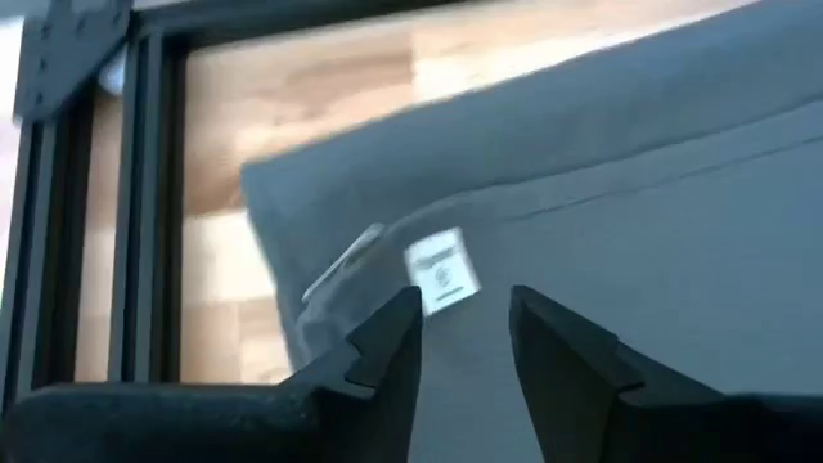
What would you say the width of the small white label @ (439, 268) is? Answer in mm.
Around 27mm
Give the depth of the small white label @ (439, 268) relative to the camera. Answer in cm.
Around 18.6cm
